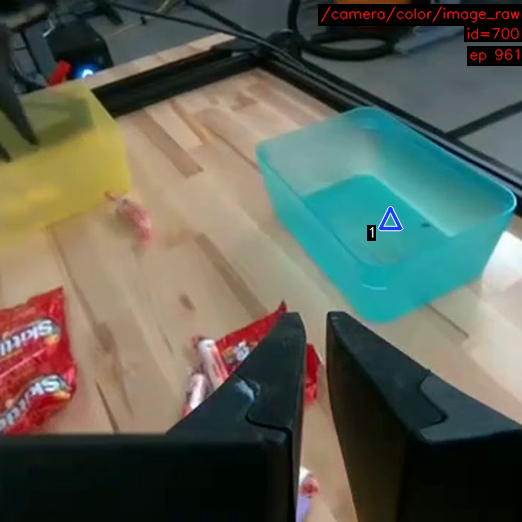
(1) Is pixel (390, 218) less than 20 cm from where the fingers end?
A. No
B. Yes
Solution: A. No
